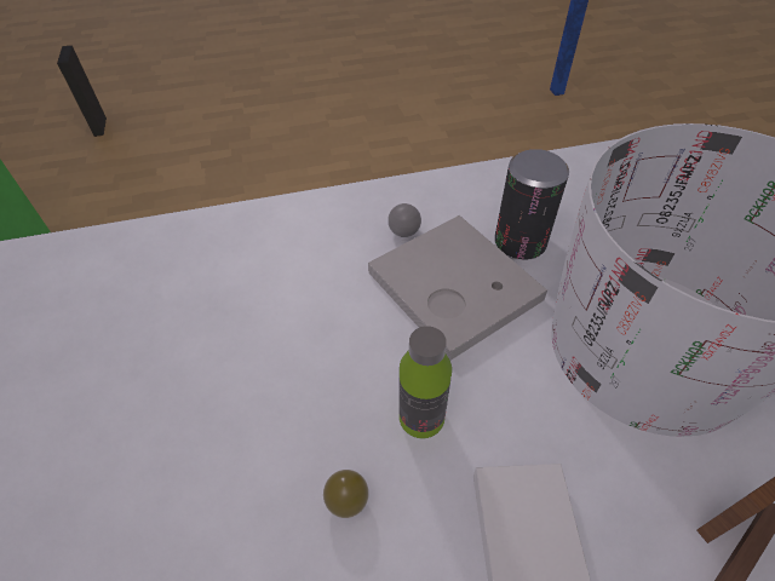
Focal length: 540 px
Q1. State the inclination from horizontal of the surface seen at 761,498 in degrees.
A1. 1

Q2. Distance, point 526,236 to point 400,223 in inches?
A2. 6.0

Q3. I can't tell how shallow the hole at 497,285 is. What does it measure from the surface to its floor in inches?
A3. 0.5

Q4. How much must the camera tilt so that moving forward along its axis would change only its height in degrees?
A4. 40

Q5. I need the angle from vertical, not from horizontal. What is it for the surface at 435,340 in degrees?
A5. 90

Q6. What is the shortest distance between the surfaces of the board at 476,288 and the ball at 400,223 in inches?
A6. 0.4

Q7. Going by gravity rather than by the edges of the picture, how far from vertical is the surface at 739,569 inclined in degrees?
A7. 90

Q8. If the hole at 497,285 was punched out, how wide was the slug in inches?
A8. 0.5

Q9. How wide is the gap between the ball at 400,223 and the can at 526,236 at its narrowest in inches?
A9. 3.7

